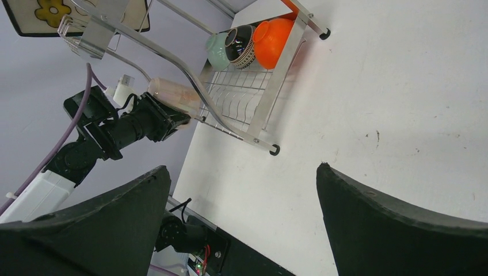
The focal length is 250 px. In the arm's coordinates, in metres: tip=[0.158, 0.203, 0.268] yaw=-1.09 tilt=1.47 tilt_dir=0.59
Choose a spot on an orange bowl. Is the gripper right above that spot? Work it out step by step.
Orange bowl: at (271, 33)
Spot straight below the gripper: (403, 228)
Offset right in the image ≈ -0.090 m
Offset up in the image ≈ 0.366 m
Image right, in the arm's axes = (cos(yaw), sin(yaw)) = (cos(-1.09), sin(-1.09)) = (0.462, -0.887)
Image up, in the arm's axes = (-sin(yaw), cos(yaw)) = (0.887, 0.462)
Move = offset right · image right + offset up · image up = -0.090 · (0.462, -0.887) + 0.366 · (0.887, 0.462) = (0.283, 0.249) m
Goal = tip + move = (0.158, 0.203) + (0.283, 0.249) = (0.441, 0.452) m
Length of the move = √(0.283² + 0.249²) = 0.377 m
Lined up (within 0.02 m)? 0.377 ≥ 0.02, so no
